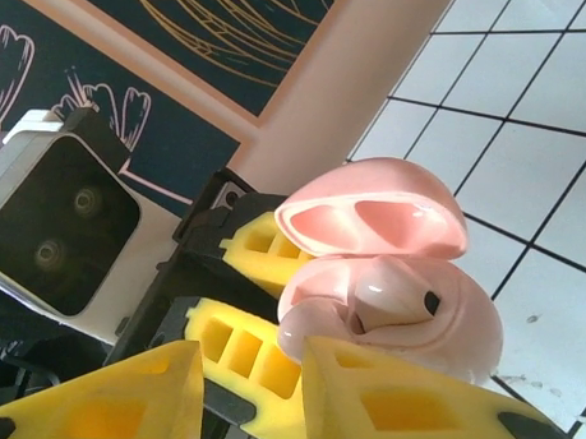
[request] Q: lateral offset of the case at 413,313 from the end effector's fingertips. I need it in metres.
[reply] Looks like 0.032 m right.
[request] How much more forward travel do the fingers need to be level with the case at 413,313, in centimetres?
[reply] Approximately 1.0 cm.
